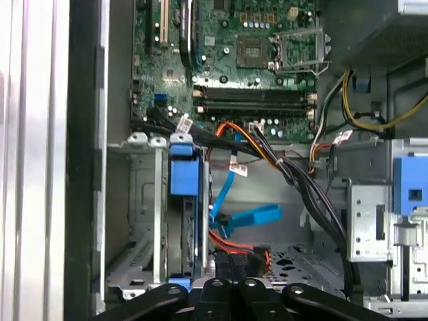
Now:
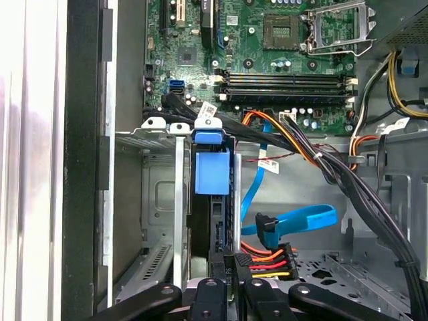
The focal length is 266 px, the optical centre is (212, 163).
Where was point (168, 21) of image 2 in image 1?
[152, 41]
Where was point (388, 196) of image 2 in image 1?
[344, 195]
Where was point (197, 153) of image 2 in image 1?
[172, 162]
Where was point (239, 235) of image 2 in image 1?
[207, 229]
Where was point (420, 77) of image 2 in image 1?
[372, 92]
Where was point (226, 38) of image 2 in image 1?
[204, 57]
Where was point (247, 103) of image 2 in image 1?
[222, 114]
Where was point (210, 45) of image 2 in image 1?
[190, 65]
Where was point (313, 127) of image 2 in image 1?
[280, 135]
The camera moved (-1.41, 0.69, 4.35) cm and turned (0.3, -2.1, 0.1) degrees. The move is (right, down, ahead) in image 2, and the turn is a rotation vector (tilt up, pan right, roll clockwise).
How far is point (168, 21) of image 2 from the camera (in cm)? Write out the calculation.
In image 1: (152, 41)
Lens distortion: small
Without the rotation = (152, 41) rotated by (-0.3, 2.1, -0.1) degrees = (162, 44)
Shift in y = 44 − 21 = 23 px
Pixels from centre = 44 − 163 = -119 px
Depth = (focal length × move down − pixels from centre × move ahead) / shift = (266 × 0.69 − (-119) × 4.35) / 23 = (183.54 − (-517.65)) / 23 = 701.19 / 23 = 30.5 cm
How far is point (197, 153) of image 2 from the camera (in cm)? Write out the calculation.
In image 1: (172, 162)
Lens distortion: small
Without the rotation = (172, 162) rotated by (-0.3, 2.1, -0.1) degrees = (182, 163)
Shift in x = 182 − 197 = -15 px
Pixels from centre = 182 − 212 = -30 px
Depth = (focal length × move right − pixels from centre × move ahead) / shift = (266 × (-1.41) − (-30) × 4.35) / (-15) = (-375.06 − (-130.5)) / (-15) = -244.56 / (-15) = 16.3 cm
